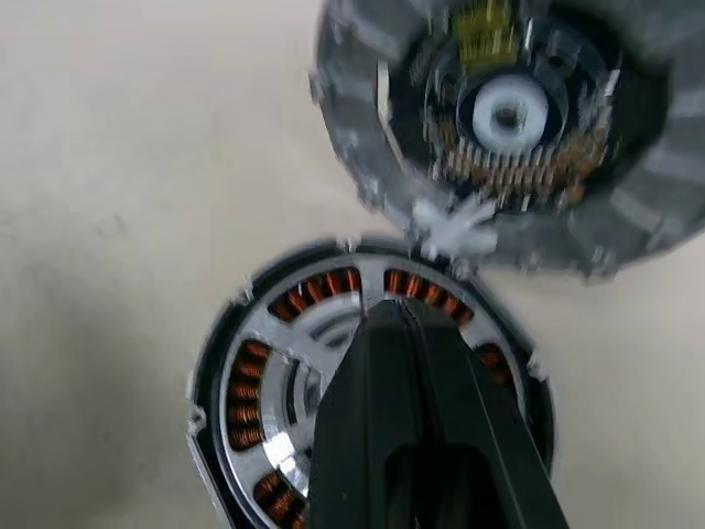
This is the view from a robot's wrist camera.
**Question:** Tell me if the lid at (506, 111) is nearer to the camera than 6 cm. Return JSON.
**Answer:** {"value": false}

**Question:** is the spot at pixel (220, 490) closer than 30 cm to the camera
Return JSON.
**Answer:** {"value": true}

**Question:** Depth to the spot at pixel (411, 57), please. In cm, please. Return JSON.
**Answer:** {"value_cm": 10.1}

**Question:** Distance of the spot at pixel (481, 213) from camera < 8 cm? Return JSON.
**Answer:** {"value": false}

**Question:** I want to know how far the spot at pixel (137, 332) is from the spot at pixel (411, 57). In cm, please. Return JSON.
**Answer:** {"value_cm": 11.5}

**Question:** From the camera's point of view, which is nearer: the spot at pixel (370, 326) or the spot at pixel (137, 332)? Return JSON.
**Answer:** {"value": "spot at pixel (370, 326)"}

